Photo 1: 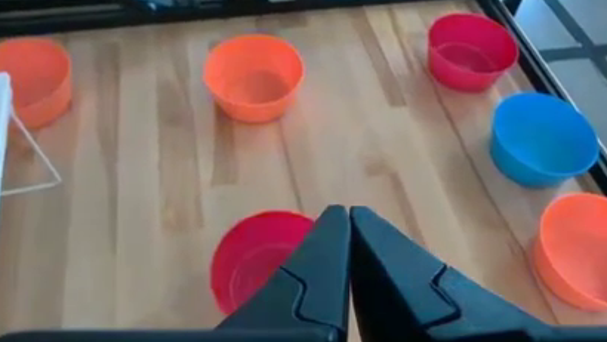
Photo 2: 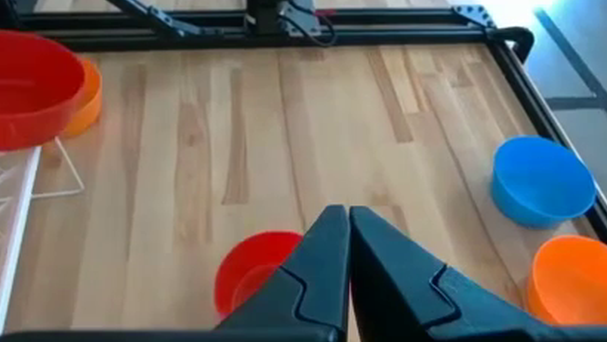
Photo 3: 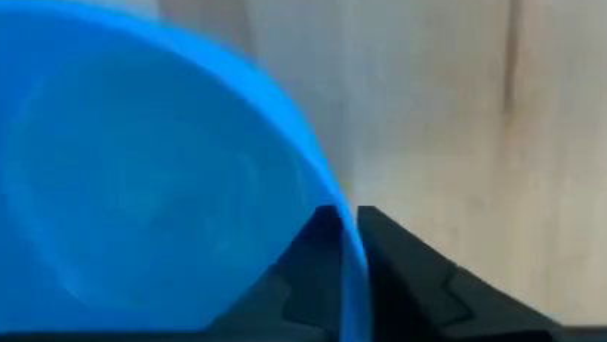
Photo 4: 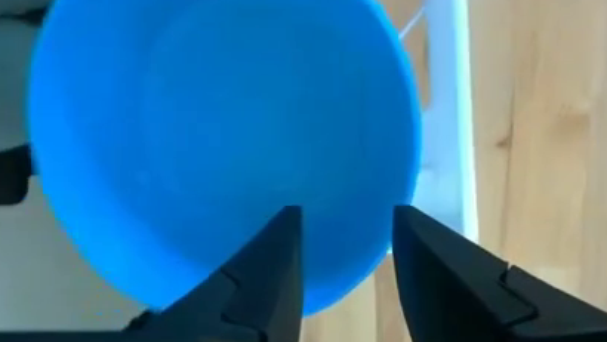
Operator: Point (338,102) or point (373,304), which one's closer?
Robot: point (338,102)
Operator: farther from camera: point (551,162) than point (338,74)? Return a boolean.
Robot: true
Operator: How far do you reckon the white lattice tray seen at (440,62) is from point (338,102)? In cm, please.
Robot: 4.0
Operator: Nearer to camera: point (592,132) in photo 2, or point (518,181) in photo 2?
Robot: point (518,181) in photo 2
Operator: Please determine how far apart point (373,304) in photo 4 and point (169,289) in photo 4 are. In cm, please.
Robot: 22.4
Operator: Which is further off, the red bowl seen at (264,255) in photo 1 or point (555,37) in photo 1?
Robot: point (555,37) in photo 1
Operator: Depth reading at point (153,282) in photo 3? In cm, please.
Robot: 14.6
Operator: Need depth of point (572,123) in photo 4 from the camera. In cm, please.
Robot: 29.1
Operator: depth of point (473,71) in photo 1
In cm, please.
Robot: 59.1
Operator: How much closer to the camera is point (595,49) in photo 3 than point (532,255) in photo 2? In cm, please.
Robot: 44.1
